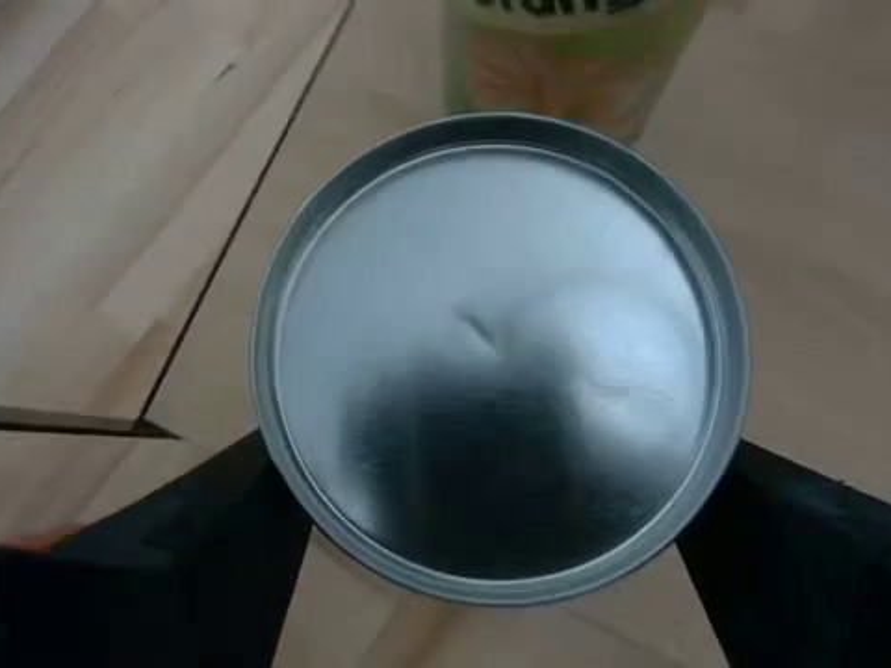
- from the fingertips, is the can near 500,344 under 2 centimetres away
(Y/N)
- N
